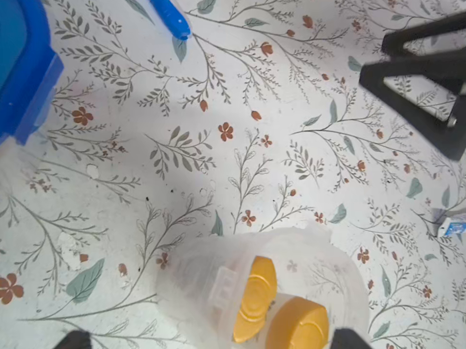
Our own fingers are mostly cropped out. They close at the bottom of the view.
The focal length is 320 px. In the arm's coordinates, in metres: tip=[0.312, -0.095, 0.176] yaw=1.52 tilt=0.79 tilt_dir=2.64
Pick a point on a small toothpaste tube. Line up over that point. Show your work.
Small toothpaste tube: pixel (458, 222)
Spot straight below the gripper: (132, 284)
Offset right in the picture ≈ 0.374 m
Offset up in the picture ≈ 0.049 m
Picture right, in the arm's axes = (cos(yaw), sin(yaw)) = (cos(1.52), sin(1.52)) = (0.051, 0.999)
Picture up, in the arm's axes = (-sin(yaw), cos(yaw)) = (-0.999, 0.051)
Move = offset right × picture right + offset up × picture up = 0.374 × (0.051, 0.999) + 0.049 × (-0.999, 0.051) = (-0.030, 0.376) m
Target = tip + move = (0.312, -0.095) + (-0.030, 0.376) = (0.282, 0.281) m
Length of the move = √((-0.030)² + 0.376²) = 0.377 m
Lined up already (within 0.02 m)? 0.377 ≥ 0.02, so no
